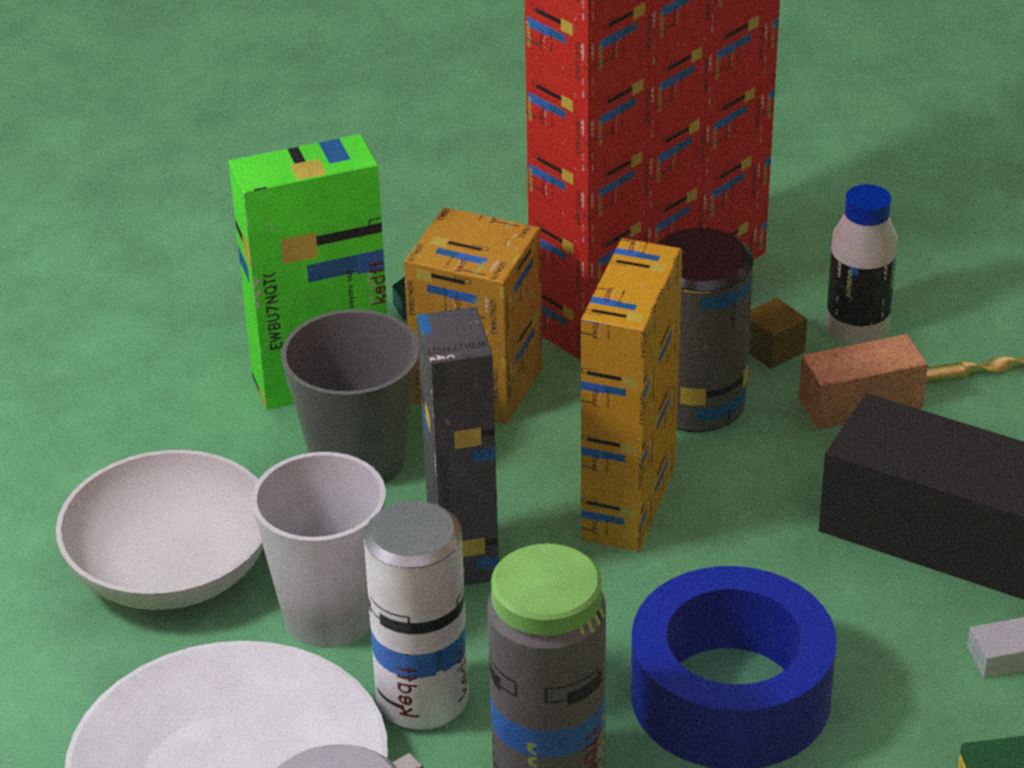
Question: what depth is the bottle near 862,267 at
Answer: Around 1.61 m.

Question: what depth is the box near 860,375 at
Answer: Around 1.56 m.

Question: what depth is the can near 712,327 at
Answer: Around 1.52 m.

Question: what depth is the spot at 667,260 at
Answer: Around 1.43 m.

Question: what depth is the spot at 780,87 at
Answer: Around 1.91 m.

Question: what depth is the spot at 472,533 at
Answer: Around 1.44 m.

